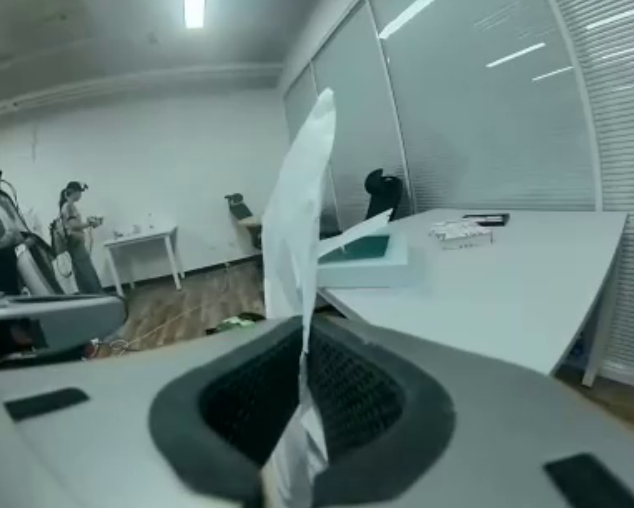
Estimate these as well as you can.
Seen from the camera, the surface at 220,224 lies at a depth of 11 ft.
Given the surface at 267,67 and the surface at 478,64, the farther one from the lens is the surface at 267,67.
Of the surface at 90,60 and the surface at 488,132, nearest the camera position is the surface at 488,132.
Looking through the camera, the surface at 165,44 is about 7 ft away.
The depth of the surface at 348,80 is 6 ft.
